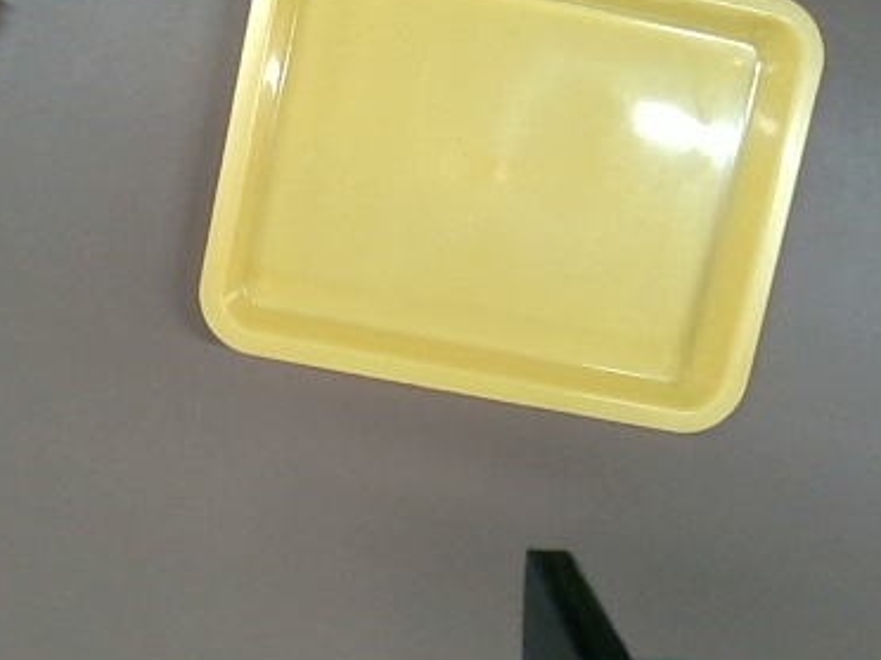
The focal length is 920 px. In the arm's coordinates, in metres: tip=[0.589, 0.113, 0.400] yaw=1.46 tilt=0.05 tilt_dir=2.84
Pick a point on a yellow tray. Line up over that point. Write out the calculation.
Yellow tray: at (242, 223)
Going straight down, the gripper lands at: (293, 290)
Gap right in the picture ≈ -0.029 m
Gap up in the picture ≈ 0.042 m
Picture right, in the arm's axes = (cos(yaw), sin(yaw)) = (cos(1.46), sin(1.46)) = (0.111, 0.994)
Picture up, in the arm's axes = (-sin(yaw), cos(yaw)) = (-0.994, 0.111)
Move = gap right × picture right + gap up × picture up = -0.029 × (0.111, 0.994) + 0.042 × (-0.994, 0.111) = (-0.045, -0.024) m
Goal = tip + move = (0.589, 0.113) + (-0.045, -0.024) = (0.544, 0.089) m
Length of the move = √((-0.045)² + (-0.024)²) = 0.051 m
Already lined up (within 0.02 m)? 0.051 ≥ 0.02, so no
